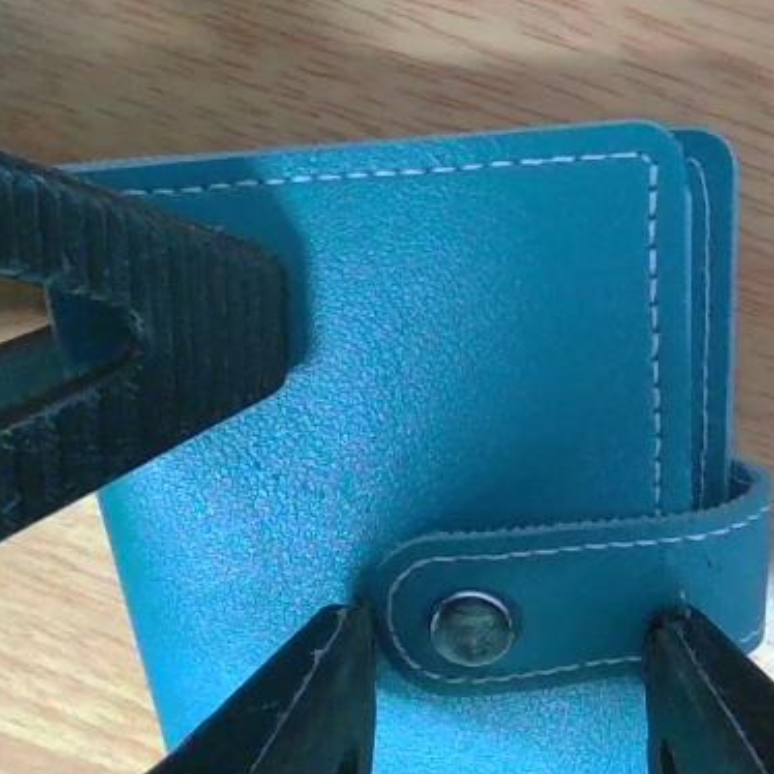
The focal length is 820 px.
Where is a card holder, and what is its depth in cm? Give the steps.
Pixel: (493, 448)
Endpoints: (109, 531), (767, 480)
Apparent size = sqrt((767 - 109)**2 + (531 - 480)**2) = 660 px
Real size ~ 7.5 cm
Depth = focal length * real size / apparent size = 820 * 7.5 / 660 = 9.3 cm
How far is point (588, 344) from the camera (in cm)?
8.3
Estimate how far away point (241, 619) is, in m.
0.09
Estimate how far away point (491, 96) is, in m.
0.10
